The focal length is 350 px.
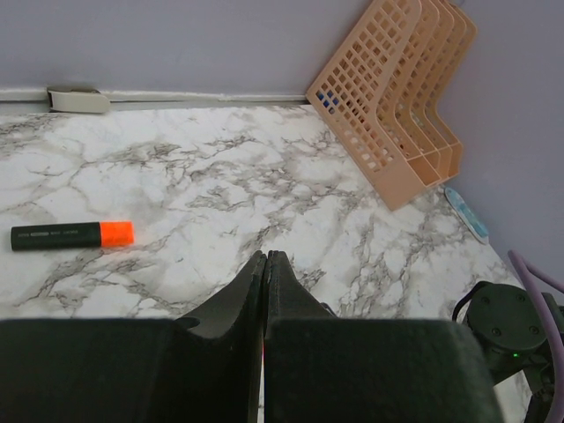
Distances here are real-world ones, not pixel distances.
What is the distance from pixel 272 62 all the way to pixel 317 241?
0.337 m

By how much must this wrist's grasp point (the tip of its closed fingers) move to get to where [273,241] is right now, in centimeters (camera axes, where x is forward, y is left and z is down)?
(33.9, 0.9, 1.6)

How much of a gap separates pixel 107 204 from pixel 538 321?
43.2 cm

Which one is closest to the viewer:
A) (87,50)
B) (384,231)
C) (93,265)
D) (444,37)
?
(93,265)

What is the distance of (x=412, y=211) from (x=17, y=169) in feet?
2.214

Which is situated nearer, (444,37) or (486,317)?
(486,317)

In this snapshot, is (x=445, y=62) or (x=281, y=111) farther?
(x=445, y=62)

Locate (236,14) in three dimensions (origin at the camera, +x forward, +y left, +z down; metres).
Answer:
(0.490, 0.070, -0.288)

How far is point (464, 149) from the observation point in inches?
34.73

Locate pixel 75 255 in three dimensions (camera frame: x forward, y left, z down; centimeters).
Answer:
(34.1, 20.9, 3.9)

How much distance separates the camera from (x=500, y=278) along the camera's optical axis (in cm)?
78.8

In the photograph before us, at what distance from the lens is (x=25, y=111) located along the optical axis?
397 millimetres

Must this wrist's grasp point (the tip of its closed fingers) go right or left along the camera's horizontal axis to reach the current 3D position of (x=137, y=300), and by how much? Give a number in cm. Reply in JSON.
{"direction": "left", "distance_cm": 14.4}

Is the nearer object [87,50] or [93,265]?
[93,265]

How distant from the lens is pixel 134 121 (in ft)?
1.546

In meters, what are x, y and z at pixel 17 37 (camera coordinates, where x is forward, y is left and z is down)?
(0.363, 0.284, -0.189)

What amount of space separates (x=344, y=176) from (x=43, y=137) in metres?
0.481

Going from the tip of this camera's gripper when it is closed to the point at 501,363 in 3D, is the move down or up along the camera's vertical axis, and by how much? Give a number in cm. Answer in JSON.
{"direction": "down", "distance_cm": 10.7}

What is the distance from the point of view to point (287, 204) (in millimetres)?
543

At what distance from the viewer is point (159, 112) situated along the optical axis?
19.87 inches

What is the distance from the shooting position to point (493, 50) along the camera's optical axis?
785mm

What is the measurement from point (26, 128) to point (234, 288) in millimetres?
416

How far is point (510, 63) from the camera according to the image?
0.769 meters

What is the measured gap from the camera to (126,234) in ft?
1.199

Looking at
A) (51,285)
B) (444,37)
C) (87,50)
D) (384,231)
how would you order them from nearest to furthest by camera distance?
(51,285), (87,50), (384,231), (444,37)

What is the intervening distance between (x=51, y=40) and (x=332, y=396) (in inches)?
19.37

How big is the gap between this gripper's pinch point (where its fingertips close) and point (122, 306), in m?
0.255
